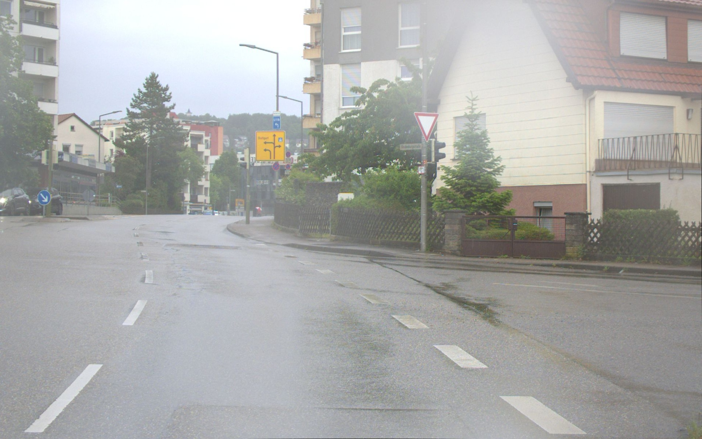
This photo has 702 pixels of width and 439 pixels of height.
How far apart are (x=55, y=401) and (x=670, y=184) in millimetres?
23737

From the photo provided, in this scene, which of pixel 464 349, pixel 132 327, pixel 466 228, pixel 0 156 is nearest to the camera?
pixel 464 349

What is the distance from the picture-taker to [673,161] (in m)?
33.5

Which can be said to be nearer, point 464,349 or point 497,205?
point 464,349

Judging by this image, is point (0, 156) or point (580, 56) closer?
point (580, 56)

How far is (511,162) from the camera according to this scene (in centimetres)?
3598

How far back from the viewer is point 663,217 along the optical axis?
1146 inches

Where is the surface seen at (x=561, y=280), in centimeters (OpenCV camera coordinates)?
(377, 115, 2222)

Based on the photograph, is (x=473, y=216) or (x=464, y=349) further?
(x=473, y=216)

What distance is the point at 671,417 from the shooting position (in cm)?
899

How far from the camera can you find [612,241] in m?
29.1

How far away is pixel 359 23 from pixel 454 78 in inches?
1061

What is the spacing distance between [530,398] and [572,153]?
24.4 m

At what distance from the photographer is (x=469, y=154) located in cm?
3805

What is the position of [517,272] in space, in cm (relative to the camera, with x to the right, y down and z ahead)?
(332, 112, 2472)

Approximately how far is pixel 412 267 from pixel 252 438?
17636 mm

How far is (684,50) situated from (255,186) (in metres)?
31.3

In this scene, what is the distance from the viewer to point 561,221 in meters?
34.2

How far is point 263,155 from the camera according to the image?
205 ft

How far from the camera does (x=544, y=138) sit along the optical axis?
34609 mm

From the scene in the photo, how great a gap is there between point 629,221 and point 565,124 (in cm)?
551

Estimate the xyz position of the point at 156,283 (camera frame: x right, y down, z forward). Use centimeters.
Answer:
(-298, 105, 1937)

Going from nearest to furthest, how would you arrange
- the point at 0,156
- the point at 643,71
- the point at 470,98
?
the point at 643,71
the point at 470,98
the point at 0,156
